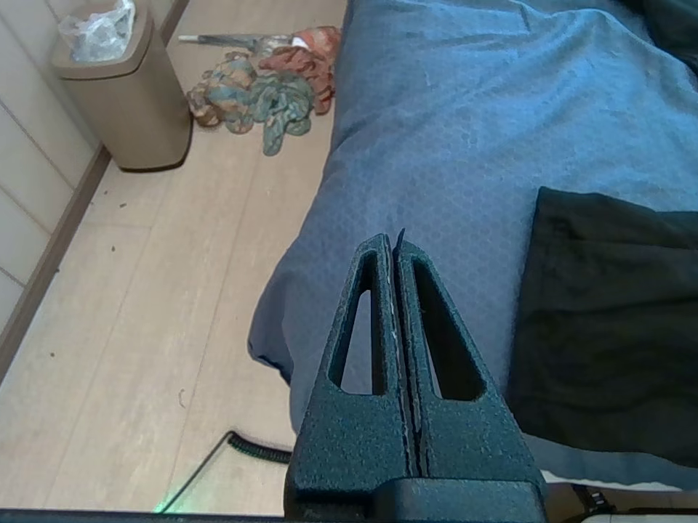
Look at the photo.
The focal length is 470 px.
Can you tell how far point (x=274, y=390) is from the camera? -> 908 mm
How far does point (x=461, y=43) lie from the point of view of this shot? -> 398 mm
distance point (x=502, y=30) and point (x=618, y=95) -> 113 mm
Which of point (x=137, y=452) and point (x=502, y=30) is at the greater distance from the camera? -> point (x=137, y=452)
